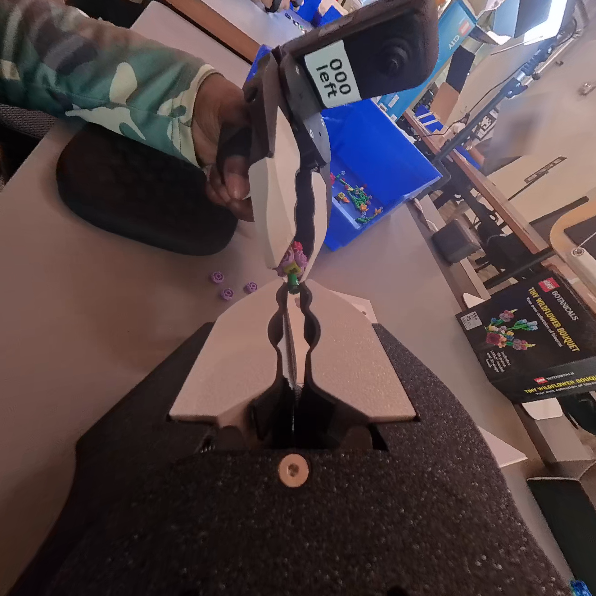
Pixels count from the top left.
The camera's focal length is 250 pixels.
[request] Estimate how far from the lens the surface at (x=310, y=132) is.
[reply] ~17.3cm
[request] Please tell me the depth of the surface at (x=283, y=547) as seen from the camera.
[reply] ~4.1cm
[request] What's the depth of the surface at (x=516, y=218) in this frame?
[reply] ~163.3cm
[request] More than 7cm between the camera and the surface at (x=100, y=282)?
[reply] Yes
